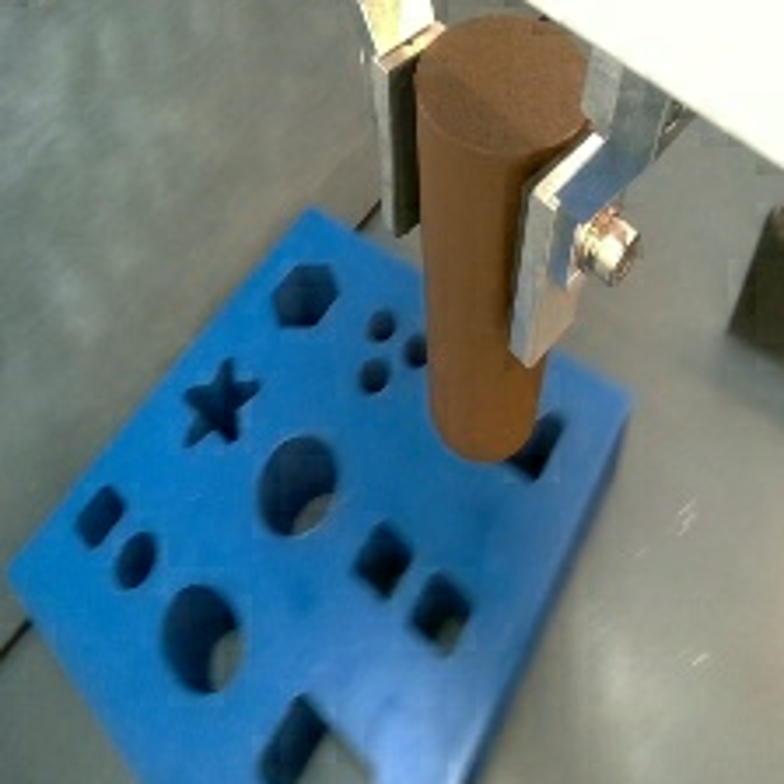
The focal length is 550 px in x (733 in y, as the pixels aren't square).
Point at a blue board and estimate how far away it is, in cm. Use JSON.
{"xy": [278, 589], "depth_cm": 25.1}
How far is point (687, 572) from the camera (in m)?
0.28
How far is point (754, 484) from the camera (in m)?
0.30
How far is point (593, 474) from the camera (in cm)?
25.6
